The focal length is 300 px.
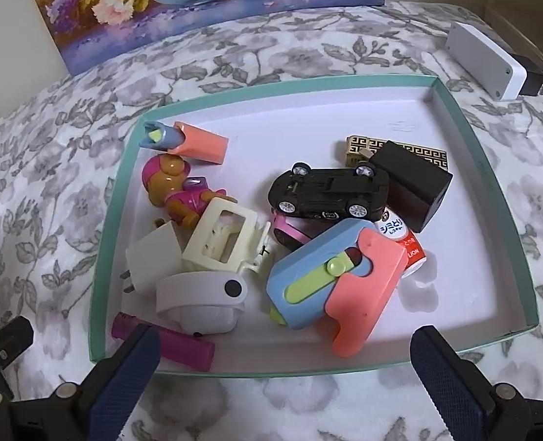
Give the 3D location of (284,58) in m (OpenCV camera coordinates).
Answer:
(0.014, -0.188, 0.315)

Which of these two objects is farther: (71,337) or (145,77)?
(145,77)

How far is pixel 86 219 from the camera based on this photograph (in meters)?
0.255

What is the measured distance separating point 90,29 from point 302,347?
581 mm

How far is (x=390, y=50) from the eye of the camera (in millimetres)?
299

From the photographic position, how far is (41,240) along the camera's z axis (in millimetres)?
257

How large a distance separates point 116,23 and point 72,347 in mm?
493

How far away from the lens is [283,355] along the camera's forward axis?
168 millimetres

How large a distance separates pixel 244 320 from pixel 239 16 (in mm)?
446

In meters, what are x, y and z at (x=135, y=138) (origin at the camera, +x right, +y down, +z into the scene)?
(-0.126, -0.077, 0.254)

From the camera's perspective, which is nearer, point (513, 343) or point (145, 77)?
point (513, 343)

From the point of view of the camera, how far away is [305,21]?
0.362m

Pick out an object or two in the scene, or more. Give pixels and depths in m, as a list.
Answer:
- toy car (329, 190): 0.169 m
- teal-rimmed tray (493, 192): 0.172 m

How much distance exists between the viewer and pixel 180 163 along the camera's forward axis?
211 mm

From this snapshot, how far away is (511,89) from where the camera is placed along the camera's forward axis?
0.220m

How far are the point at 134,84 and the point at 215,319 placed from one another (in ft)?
1.028

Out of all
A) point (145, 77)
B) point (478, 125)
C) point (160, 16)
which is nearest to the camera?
point (478, 125)

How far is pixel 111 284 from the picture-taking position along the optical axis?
0.656ft
